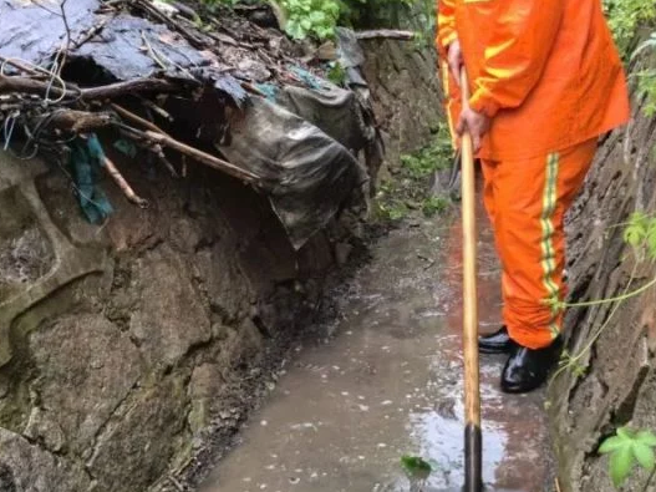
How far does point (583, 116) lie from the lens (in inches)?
118

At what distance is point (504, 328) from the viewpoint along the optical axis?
3.86 m

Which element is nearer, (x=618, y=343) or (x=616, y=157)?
(x=618, y=343)

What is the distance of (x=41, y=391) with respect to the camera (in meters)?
2.60

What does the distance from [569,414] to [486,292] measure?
56.5 inches

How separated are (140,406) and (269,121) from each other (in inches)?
49.8

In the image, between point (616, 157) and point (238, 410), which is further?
point (616, 157)

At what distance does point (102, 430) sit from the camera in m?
2.79

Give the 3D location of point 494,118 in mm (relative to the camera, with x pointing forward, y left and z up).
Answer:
(3090, -674, 514)

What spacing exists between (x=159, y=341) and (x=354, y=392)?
945 mm

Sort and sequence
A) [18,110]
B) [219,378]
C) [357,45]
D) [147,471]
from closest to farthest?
1. [18,110]
2. [147,471]
3. [219,378]
4. [357,45]

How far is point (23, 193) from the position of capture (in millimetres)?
2666

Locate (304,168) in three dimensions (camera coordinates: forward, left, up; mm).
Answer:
(3392, 102, 340)

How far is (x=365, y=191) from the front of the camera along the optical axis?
525cm

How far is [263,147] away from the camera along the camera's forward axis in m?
3.33

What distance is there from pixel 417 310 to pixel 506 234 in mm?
1221

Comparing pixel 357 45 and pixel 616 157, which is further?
pixel 357 45

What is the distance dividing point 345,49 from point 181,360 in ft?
7.71

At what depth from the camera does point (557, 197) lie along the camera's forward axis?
3.09m

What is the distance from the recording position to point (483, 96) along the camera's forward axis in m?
2.96

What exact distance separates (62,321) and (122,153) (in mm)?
727

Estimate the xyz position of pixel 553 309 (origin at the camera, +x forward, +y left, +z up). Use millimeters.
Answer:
(3247, -944, -263)

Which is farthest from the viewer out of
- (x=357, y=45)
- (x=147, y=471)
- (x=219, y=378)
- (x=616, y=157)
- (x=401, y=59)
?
(x=401, y=59)
